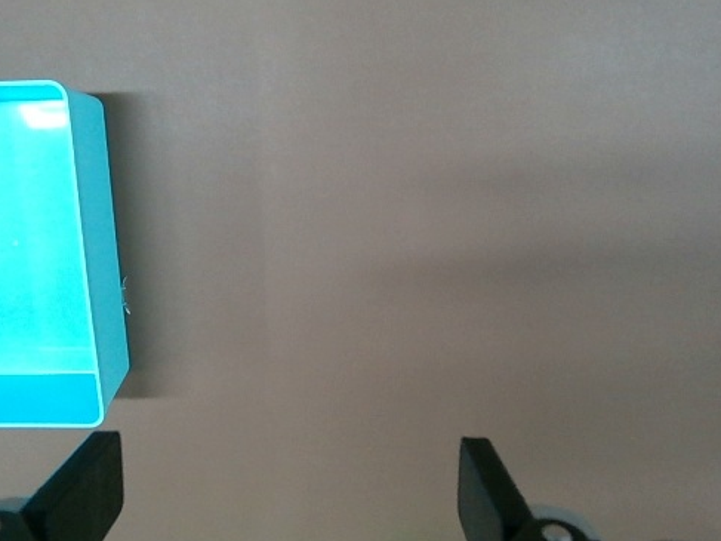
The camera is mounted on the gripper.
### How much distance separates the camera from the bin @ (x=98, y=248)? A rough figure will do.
0.55 m

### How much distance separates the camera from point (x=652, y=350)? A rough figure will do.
0.66 m

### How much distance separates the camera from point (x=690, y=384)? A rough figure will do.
0.67 m

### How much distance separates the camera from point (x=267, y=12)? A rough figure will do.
0.55 m

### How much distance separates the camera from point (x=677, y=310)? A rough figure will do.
0.65 m

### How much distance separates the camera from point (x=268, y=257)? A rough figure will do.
0.61 m

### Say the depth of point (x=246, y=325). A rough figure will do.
0.63 m

